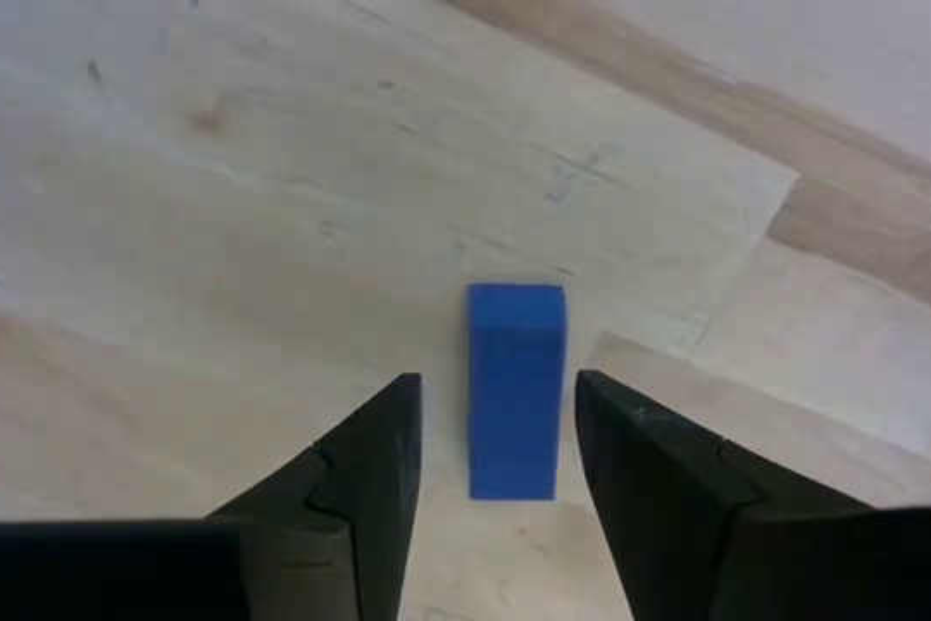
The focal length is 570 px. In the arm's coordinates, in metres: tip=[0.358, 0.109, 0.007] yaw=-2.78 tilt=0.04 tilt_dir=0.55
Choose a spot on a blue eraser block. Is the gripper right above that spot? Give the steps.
Blue eraser block: pixel (516, 311)
Spot straight below the gripper: (509, 384)
Offset right in the image ~ 0.000 m
Offset up in the image ~ 0.015 m
Image right, in the arm's axes = (cos(yaw), sin(yaw)) = (cos(-2.78), sin(-2.78)) = (-0.935, -0.354)
Image up, in the arm's axes = (-sin(yaw), cos(yaw)) = (0.354, -0.935)
Move = offset right * image right + offset up * image up = 0.000 * (-0.935, -0.354) + 0.015 * (0.354, -0.935) = (0.005, -0.014) m
New position = tip + move = (0.358, 0.109) + (0.005, -0.014) = (0.363, 0.095) m
Distance to move = sqrt(0.005**2 + (-0.014)**2) = 0.015 m
Lined up (within 0.02 m)? 0.015 < 0.02, so yes
